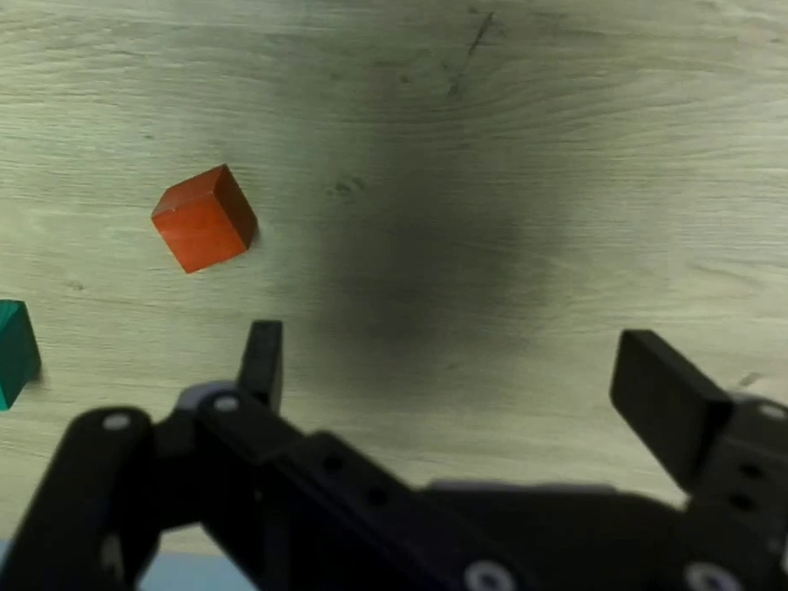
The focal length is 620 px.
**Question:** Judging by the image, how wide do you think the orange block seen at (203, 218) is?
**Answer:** 5.0 cm

